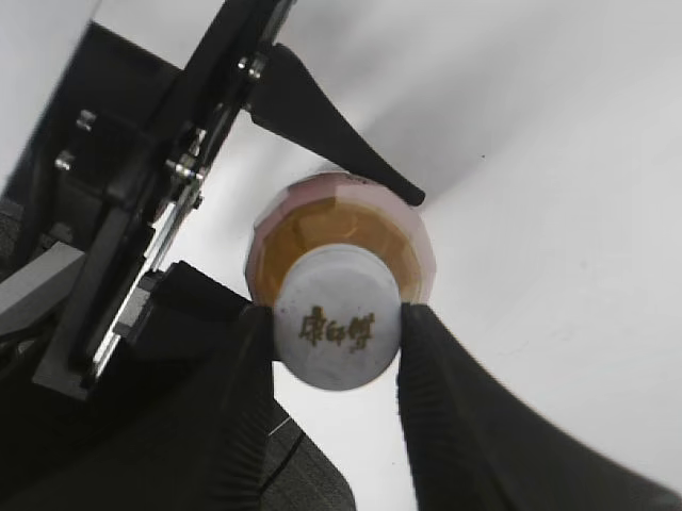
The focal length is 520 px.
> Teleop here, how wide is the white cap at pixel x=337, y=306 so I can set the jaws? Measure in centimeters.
2.6 cm
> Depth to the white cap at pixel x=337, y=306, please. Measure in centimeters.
10.4 cm
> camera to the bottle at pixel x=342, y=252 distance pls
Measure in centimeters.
11.0 cm
